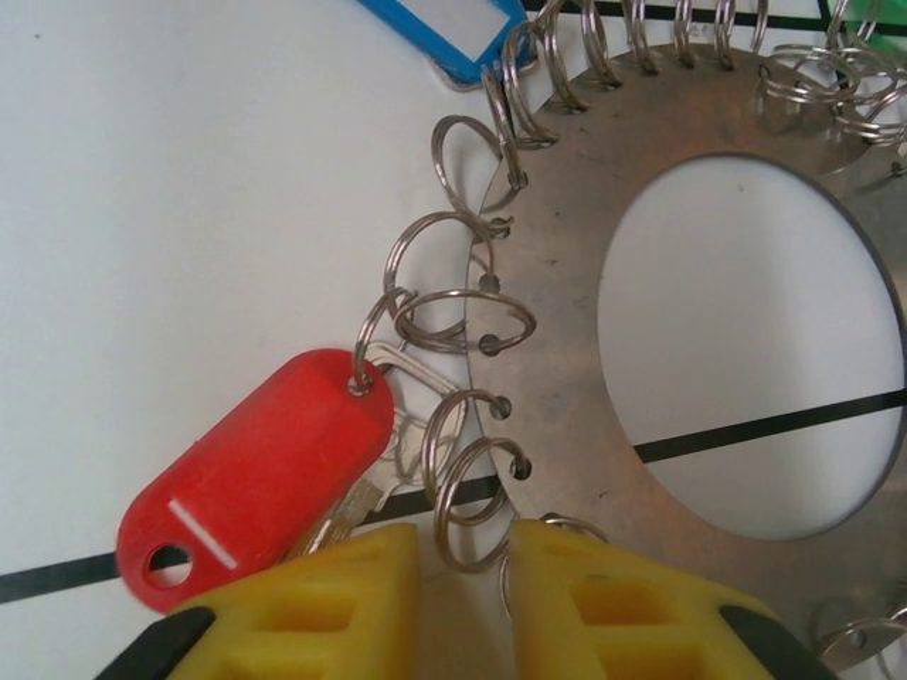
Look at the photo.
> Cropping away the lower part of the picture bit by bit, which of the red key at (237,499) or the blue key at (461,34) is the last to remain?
the blue key
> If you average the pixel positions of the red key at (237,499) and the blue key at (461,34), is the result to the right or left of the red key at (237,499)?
right
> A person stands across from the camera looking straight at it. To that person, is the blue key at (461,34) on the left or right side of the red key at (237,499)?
left
